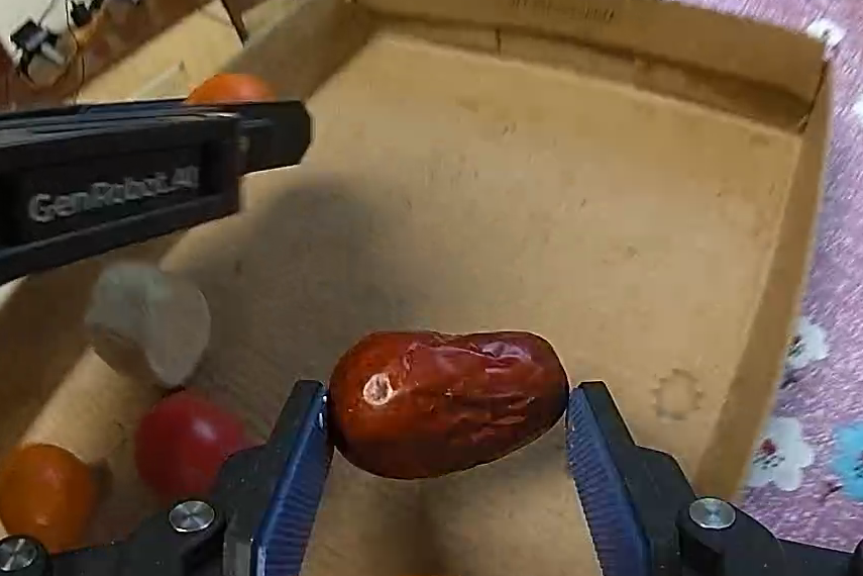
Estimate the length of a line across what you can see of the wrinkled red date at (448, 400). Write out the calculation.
Actual span ≈ 2.8 cm
Opposite edges: (448, 335), (449, 474)
Span in the image = √((449 − 448)² + (474 − 335)²) = 139 px
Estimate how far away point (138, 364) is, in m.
0.159
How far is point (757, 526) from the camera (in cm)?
7.2
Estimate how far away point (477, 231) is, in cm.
19.3
